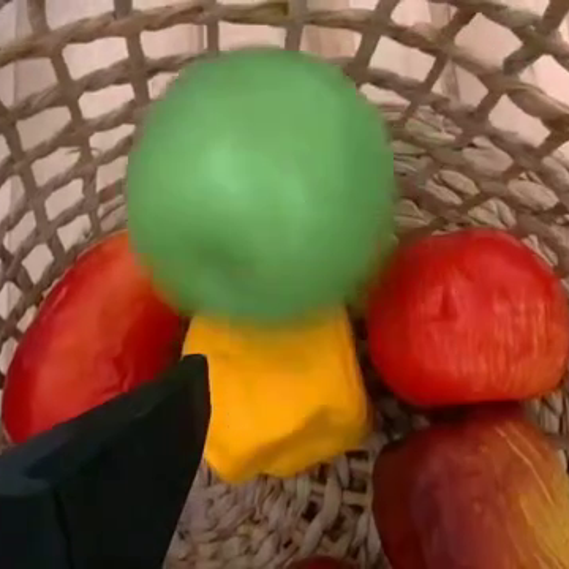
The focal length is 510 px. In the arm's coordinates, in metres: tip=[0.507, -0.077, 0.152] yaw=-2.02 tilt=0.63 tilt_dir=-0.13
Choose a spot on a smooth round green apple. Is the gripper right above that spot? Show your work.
Smooth round green apple: at (258, 182)
Going straight down, the gripper lands at: (425, 386)
Gap right in the image ≈ -0.030 m
Gap up in the image ≈ 0.042 m
Image right, in the arm's axes = (cos(yaw), sin(yaw)) = (cos(-2.02), sin(-2.02)) = (-0.434, -0.901)
Image up, in the arm's axes = (-sin(yaw), cos(yaw)) = (0.901, -0.434)
Move = gap right × image right + gap up × image up = -0.030 × (-0.434, -0.901) + 0.042 × (0.901, -0.434) = (0.051, 0.009) m
Goal = tip + move = (0.507, -0.077) + (0.051, 0.009) = (0.558, -0.068) m
Distance to move = √(0.051² + 0.009²) = 0.052 m
Lined up (within 0.02 m)? 0.052 ≥ 0.02, so no
